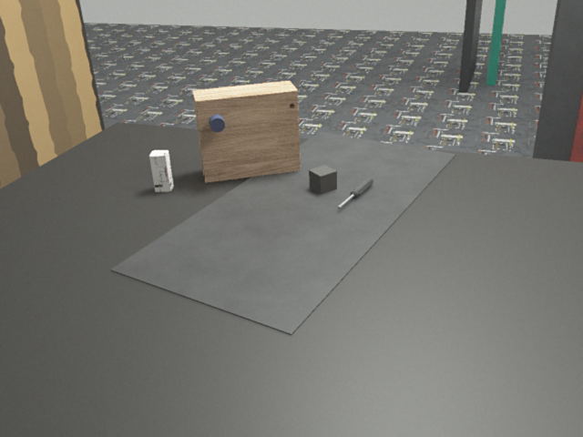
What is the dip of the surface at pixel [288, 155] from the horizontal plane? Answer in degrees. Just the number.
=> 90
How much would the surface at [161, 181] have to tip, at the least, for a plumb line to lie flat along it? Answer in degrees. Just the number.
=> 0
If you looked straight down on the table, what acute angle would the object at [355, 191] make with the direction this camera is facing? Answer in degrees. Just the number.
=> 33
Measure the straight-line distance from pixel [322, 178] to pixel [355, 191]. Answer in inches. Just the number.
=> 2.5
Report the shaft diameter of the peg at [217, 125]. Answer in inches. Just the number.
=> 1.1
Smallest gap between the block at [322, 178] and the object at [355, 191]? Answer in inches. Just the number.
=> 1.5
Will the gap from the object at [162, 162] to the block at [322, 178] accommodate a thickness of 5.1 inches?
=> Yes
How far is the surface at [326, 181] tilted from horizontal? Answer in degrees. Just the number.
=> 90
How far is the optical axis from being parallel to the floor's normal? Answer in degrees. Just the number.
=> 62
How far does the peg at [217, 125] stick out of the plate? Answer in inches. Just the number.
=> 0.9
